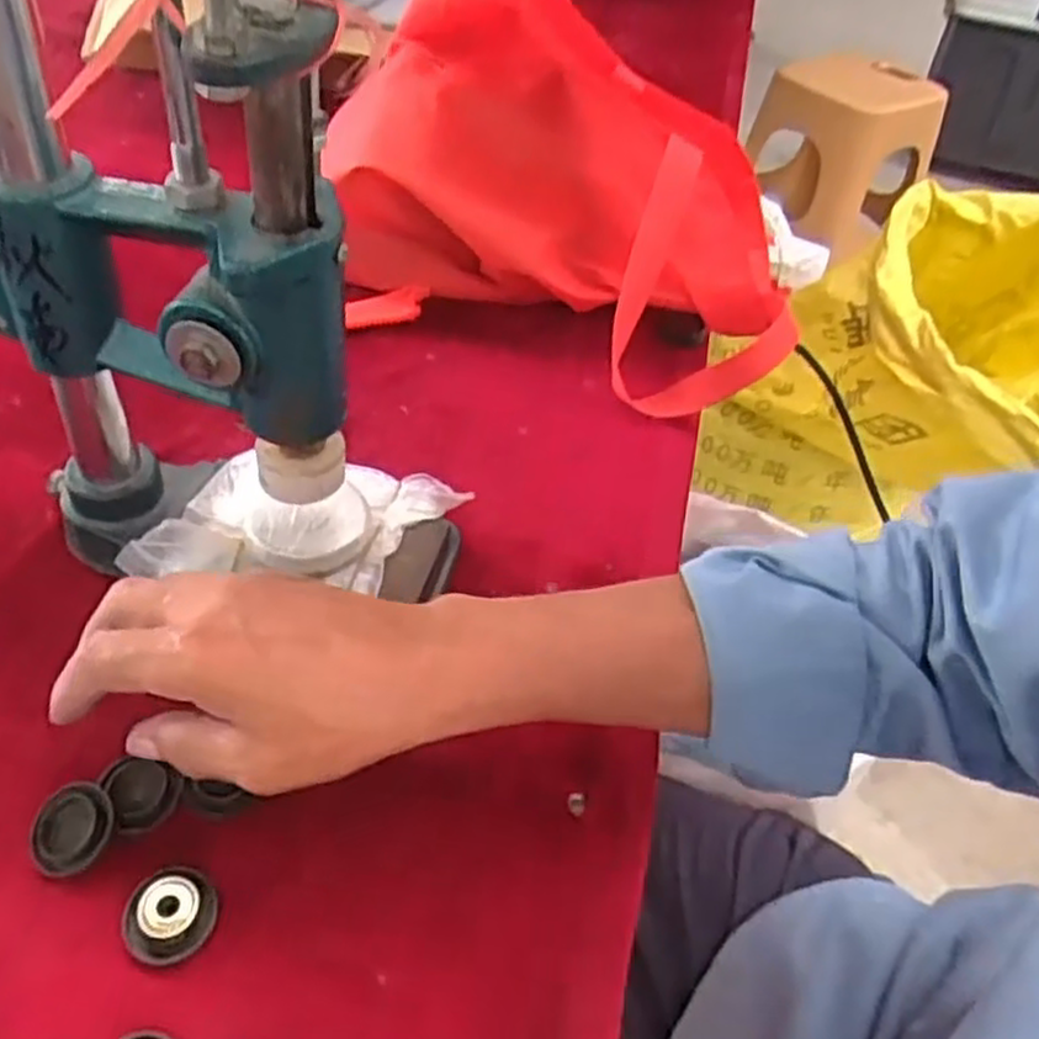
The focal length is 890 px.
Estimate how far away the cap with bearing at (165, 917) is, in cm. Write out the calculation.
Opposite edges: (170, 868), (170, 967)
Physical size: about 3.7 cm
Size in the image = 967 - 868 = 99 px
Depth = focal length * physical size / size in the image = 890 * 3.7 / 99 = 33.3 cm
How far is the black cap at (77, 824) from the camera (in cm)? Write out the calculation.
Opposite edges: (73, 783), (73, 876)
Physical size: about 3.7 cm
Size in the image = 876 - 783 = 93 px
Depth = focal length * physical size / size in the image = 890 * 3.7 / 93 = 35.4 cm
